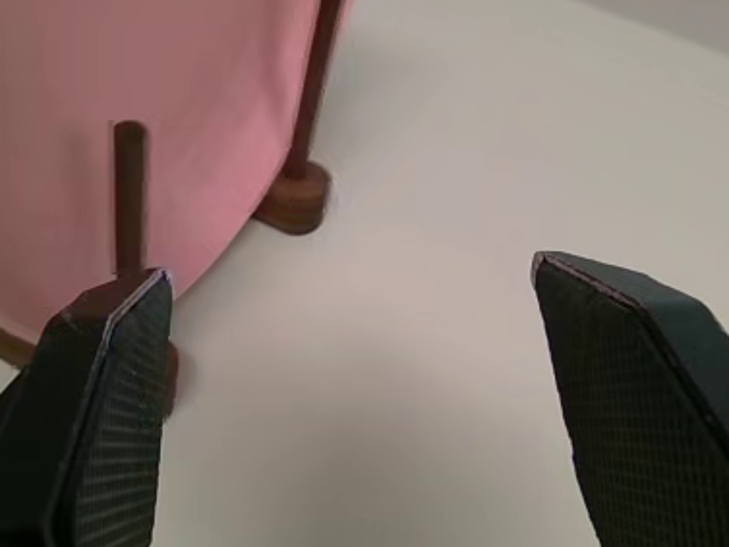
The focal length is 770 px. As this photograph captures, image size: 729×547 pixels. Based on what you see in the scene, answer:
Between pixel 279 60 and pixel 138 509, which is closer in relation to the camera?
pixel 138 509

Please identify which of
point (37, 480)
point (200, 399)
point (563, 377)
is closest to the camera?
point (37, 480)

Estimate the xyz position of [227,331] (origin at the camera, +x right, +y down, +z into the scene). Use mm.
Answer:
(-43, 18, 237)

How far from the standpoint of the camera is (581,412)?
9.2 centimetres

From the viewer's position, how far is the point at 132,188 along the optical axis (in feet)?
0.590

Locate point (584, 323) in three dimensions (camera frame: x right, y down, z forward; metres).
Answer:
(0.025, 0.006, 0.090)

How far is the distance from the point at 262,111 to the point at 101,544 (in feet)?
0.696

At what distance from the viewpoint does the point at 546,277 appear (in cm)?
10.2

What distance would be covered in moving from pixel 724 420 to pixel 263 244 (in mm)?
215

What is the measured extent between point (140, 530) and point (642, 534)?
49mm

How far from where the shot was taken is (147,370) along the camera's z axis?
82 mm

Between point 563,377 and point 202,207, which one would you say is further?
point 202,207

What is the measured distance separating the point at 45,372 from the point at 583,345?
0.193ft

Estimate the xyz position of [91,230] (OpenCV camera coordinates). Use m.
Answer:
(-0.069, -0.011, 0.187)

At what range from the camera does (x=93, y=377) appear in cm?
6.8

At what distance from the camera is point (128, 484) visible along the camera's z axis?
0.073 m

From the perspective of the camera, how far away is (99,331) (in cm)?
7.2

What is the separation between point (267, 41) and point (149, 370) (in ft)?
0.630

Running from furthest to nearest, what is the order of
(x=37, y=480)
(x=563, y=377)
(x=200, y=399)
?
(x=200, y=399) → (x=563, y=377) → (x=37, y=480)

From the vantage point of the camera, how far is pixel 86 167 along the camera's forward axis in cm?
17.7

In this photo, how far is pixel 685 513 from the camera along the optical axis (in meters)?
0.070

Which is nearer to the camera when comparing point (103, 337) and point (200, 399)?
point (103, 337)
